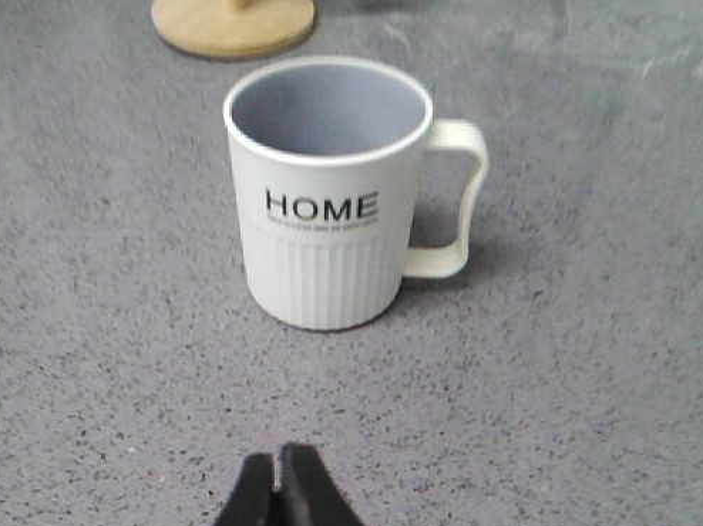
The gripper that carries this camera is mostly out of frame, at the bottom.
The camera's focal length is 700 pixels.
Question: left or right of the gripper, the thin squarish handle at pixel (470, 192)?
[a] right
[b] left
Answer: a

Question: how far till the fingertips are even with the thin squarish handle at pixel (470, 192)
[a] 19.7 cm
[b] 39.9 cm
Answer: a

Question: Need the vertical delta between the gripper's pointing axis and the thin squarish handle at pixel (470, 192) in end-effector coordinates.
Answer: 1.5 cm up.

